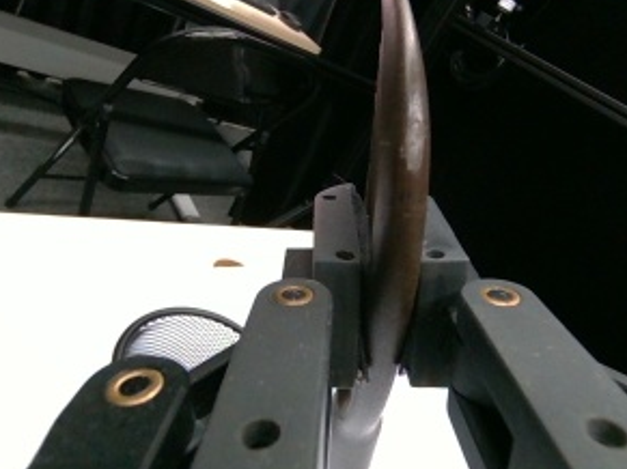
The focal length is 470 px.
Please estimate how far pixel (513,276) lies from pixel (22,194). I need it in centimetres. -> 130.9 centimetres
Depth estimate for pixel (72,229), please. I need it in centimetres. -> 46.6 centimetres
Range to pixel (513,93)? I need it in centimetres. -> 119.6 centimetres
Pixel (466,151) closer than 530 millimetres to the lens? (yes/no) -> no
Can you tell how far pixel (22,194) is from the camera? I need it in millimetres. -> 1263 millimetres
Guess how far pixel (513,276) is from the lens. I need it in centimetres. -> 120.5 centimetres
